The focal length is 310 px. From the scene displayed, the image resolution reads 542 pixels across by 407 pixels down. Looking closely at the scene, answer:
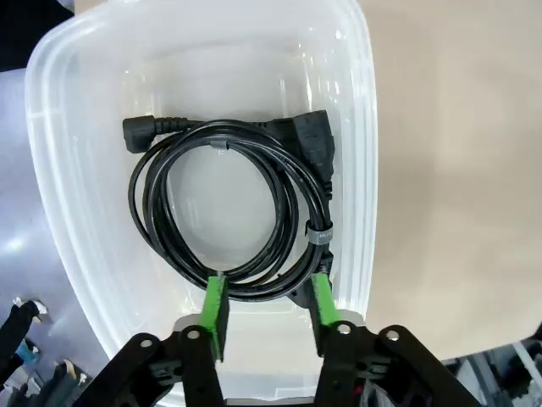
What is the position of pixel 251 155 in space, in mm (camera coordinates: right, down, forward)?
(-15, -41, 234)

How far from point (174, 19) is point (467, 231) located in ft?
1.06

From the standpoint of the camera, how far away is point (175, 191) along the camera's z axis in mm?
275

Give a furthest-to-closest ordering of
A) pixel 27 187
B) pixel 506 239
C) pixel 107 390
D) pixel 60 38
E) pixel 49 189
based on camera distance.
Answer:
pixel 27 187 > pixel 506 239 > pixel 49 189 > pixel 60 38 > pixel 107 390

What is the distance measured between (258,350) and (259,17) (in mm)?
349

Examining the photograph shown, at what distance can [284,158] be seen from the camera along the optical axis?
0.20 metres

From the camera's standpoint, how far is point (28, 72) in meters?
0.14

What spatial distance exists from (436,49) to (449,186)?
128 millimetres

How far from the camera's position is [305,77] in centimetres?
23.1

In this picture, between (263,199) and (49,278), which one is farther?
(49,278)

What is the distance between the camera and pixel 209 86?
238 mm

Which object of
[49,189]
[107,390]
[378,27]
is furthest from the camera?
[378,27]

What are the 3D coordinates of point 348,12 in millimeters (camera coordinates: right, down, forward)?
(37, -92, 121)

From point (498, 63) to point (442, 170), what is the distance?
12.5cm

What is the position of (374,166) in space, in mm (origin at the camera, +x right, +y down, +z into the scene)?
(54, -22, 153)

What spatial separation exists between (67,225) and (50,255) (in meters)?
1.78

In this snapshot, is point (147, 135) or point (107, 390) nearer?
point (107, 390)

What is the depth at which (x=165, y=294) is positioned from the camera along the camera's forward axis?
0.32m

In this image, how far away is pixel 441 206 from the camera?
0.27 meters

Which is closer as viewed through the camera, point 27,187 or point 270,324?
point 270,324

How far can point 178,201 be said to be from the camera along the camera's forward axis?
278 mm

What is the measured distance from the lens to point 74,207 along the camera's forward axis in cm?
19.6

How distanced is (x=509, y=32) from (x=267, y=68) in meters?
0.24
